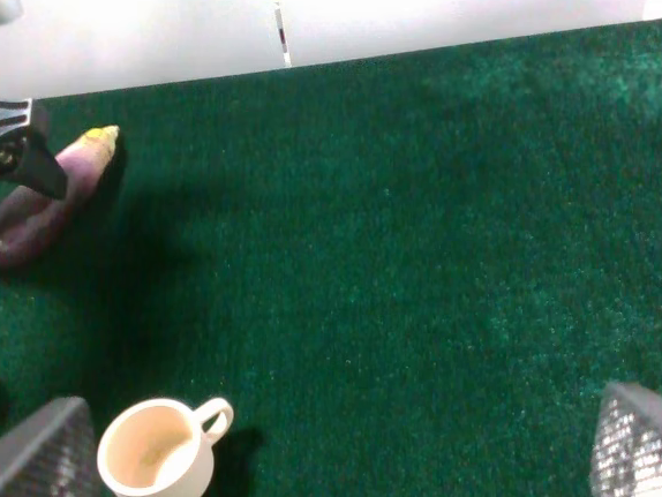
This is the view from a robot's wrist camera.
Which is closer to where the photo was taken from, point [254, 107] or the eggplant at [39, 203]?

the eggplant at [39, 203]

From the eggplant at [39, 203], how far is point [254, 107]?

around 8.4 inches

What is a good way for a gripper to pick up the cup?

Grip it gently by the handle or the rim and keep it upright.

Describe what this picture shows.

A dark green, cloth-like surface holds a pale cup near the bottom and a purple, elongated object with a yellowish tip at the left, partly covered by a dark gripper-like part, with a white area behind.

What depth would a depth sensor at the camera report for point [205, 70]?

around 28.3 inches

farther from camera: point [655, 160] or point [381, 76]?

point [381, 76]

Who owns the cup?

Can't tell from the photo.

